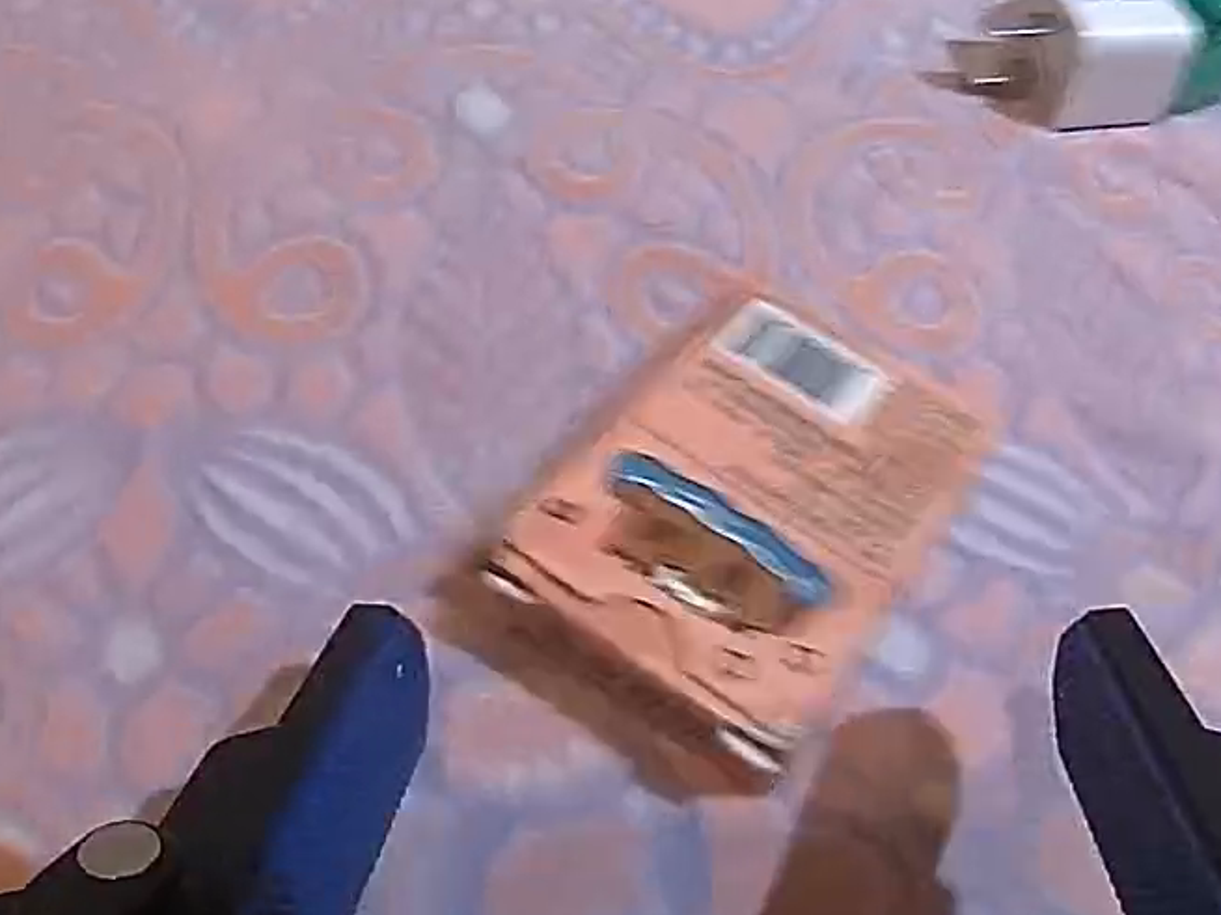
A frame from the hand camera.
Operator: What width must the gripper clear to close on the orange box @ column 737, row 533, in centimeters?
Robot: roughly 4.3 cm
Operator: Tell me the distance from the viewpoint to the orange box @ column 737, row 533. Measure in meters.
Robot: roughly 0.143 m
